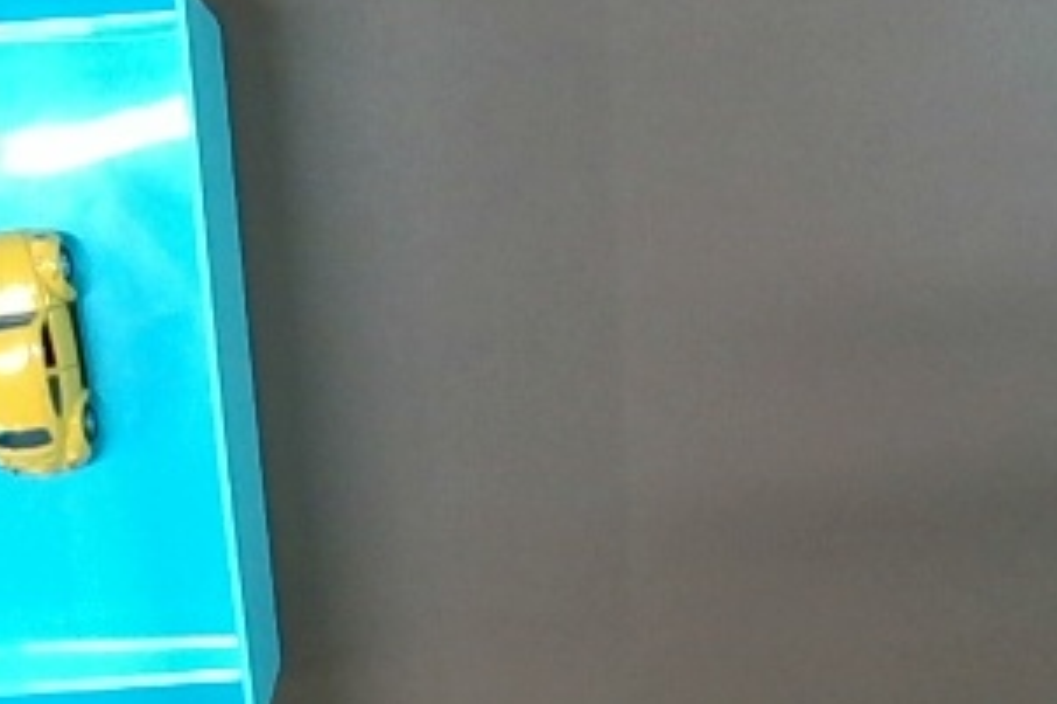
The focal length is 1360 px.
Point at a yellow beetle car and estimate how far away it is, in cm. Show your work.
Location: (12, 274)
Opposite edges: (5, 234), (39, 473)
Apparent span = √((39 − 5)² + (473 − 234)²) = 241 px
Actual span ≈ 10.2 cm
Depth = focal length × actual span / apparent span = 1360 × 10.2 / 241 = 57.6 cm
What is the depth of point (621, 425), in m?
0.611
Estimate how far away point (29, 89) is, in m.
0.579
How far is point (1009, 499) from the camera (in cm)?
62.1
